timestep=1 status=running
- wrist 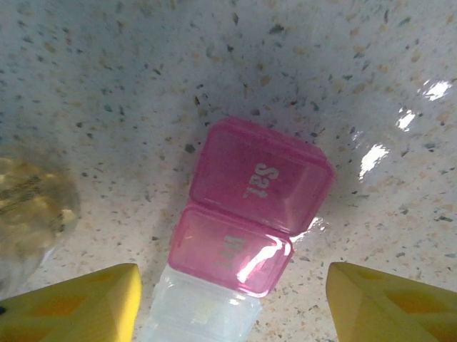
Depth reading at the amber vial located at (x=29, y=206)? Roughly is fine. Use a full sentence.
From the lens, the amber vial located at (x=29, y=206) is about 4 inches away.
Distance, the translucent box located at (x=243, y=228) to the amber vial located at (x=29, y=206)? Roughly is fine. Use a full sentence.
The Euclidean distance from the translucent box located at (x=243, y=228) to the amber vial located at (x=29, y=206) measures 3 inches.
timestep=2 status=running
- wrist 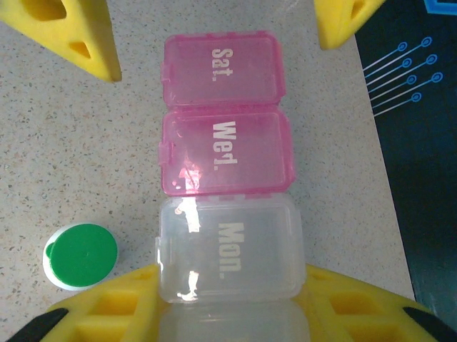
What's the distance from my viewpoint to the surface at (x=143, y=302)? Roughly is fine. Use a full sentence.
In this image, the depth of the surface at (x=143, y=302) is roughly 3 inches.
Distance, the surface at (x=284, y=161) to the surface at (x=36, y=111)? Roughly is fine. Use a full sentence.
The direct distance between the surface at (x=284, y=161) and the surface at (x=36, y=111) works out to 12 inches.
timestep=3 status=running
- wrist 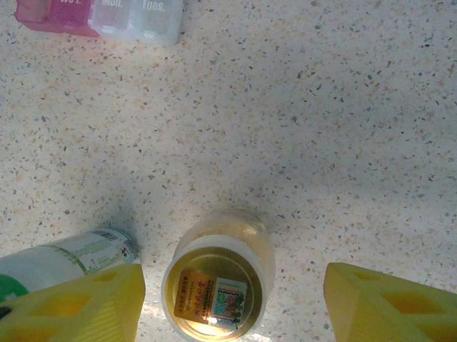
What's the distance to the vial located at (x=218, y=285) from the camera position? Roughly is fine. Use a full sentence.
The camera sees the vial located at (x=218, y=285) at a depth of 4 inches.
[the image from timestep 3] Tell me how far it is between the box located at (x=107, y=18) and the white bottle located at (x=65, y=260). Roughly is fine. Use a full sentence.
The white bottle located at (x=65, y=260) lies at a distance from the box located at (x=107, y=18) of about 6 inches.
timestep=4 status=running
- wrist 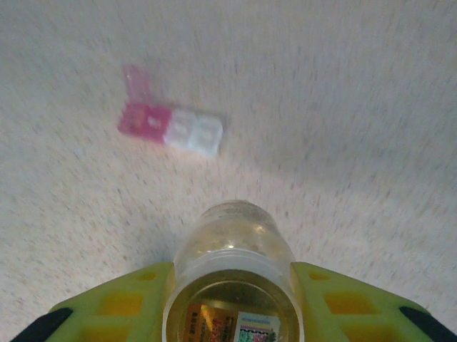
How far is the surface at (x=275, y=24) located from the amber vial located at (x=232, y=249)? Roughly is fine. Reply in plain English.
Straight-line distance, the surface at (x=275, y=24) to the amber vial located at (x=232, y=249): 13 inches.
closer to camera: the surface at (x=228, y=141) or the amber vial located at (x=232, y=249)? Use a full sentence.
Comparing the surface at (x=228, y=141) with the amber vial located at (x=232, y=249), the nearer to the camera is the amber vial located at (x=232, y=249).
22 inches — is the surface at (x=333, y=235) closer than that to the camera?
Yep
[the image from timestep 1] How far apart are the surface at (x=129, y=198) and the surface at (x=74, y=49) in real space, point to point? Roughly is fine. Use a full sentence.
As the crow flies, the surface at (x=129, y=198) to the surface at (x=74, y=49) is 2 inches.
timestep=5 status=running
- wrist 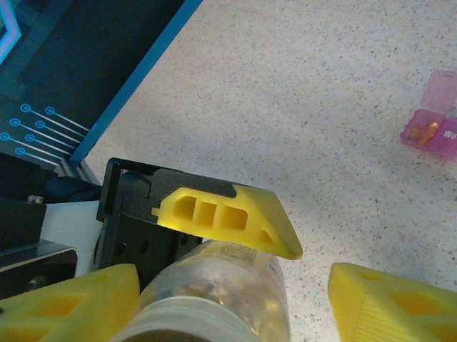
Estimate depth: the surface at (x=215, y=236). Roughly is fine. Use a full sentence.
The camera's distance to the surface at (x=215, y=236) comes out to 5 inches.
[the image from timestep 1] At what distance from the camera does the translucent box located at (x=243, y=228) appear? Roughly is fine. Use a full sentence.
Looking through the camera, the translucent box located at (x=243, y=228) is about 4 inches away.
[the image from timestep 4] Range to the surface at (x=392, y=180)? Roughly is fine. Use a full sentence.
Relative to the camera, the surface at (x=392, y=180) sits at a depth of 12 inches.
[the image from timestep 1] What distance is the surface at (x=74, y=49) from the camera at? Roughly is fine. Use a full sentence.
The picture puts the surface at (x=74, y=49) at a depth of 4 inches.
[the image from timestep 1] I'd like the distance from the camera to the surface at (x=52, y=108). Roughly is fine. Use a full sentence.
Relative to the camera, the surface at (x=52, y=108) sits at a depth of 4 inches.
